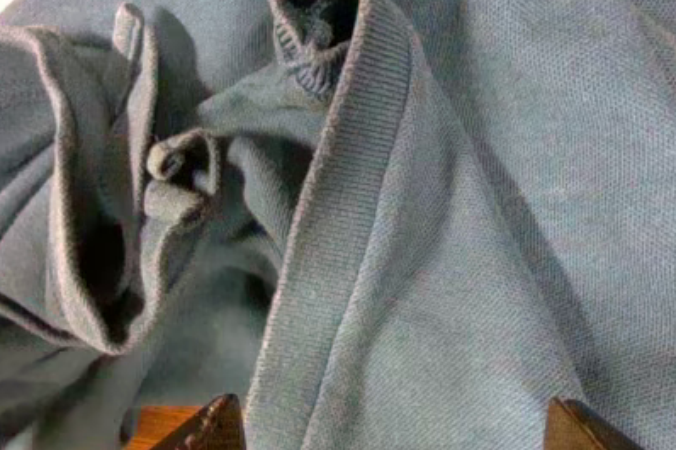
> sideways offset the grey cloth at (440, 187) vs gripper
right: 0.9cm
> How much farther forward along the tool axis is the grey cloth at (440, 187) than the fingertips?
roughly 7.0cm
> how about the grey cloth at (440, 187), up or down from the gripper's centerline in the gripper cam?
up
